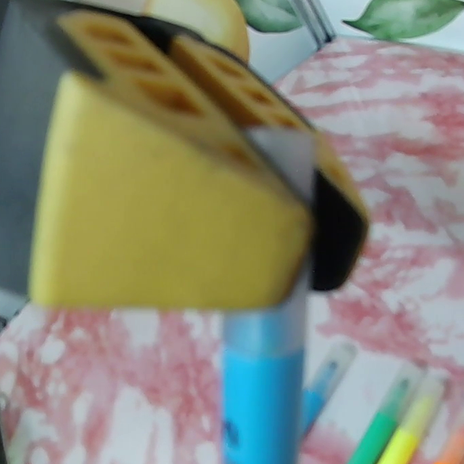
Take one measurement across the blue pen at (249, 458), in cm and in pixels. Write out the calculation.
Real size ~ 1.4 cm
Edges: (223, 457), (296, 461)
Size in pixels = sqrt((296 - 223)**2 + (461 - 457)**2) = 73 px
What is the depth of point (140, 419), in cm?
35.7
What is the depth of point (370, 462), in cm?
23.9
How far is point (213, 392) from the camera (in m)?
0.337
